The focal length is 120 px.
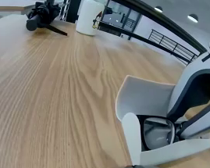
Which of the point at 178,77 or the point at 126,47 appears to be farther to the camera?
the point at 126,47

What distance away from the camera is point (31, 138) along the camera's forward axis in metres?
0.10

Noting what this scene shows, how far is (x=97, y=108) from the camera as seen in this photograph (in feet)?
0.52

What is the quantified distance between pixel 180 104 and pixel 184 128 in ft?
0.12

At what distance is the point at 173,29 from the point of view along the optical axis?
86.7 centimetres

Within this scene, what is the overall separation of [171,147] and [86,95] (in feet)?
0.44

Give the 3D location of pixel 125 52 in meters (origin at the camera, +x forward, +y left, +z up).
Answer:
(0.441, -0.076, 0.119)

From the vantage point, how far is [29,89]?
154mm

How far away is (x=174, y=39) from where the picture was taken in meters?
5.62

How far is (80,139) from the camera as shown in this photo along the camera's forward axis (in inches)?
4.51

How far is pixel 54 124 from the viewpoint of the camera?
0.12 metres

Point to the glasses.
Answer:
[158,134]

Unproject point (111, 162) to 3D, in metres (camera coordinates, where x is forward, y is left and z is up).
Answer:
(0.100, -0.004, -0.076)

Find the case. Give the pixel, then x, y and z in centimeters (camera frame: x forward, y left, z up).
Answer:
(144, 91), at (15.4, -5.4, -1.0)

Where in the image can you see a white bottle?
[91, 9]

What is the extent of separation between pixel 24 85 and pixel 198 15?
6.43 metres

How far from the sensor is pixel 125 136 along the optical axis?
12.9 centimetres

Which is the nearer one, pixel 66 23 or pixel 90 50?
pixel 90 50

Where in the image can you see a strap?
(42, 14)

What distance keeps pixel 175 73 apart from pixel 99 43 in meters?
0.35
